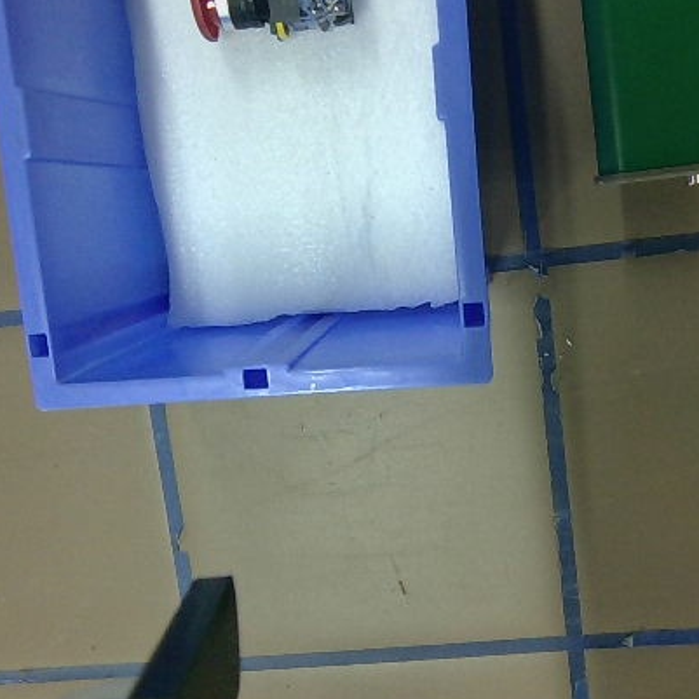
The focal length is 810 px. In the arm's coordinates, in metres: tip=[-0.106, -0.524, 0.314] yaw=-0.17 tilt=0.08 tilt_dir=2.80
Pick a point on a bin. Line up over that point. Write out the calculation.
Bin: at (44, 143)
Where the gripper would land: (483, 346)
Offset right in the image ≈ -0.193 m
Offset up in the image ≈ 0.111 m
Image right, in the arm's axes = (cos(yaw), sin(yaw)) = (cos(-0.17), sin(-0.17)) = (0.986, -0.169)
Image up, in the arm's axes = (-sin(yaw), cos(yaw)) = (0.169, 0.986)
Move = offset right · image right + offset up · image up = -0.193 · (0.986, -0.169) + 0.111 · (0.169, 0.986) = (-0.172, 0.142) m
New position = tip + move = (-0.106, -0.524) + (-0.172, 0.142) = (-0.278, -0.382) m
Length of the move = √((-0.172)² + 0.142²) = 0.223 m
Already lined up (within 0.02 m)? 0.223 ≥ 0.02, so no
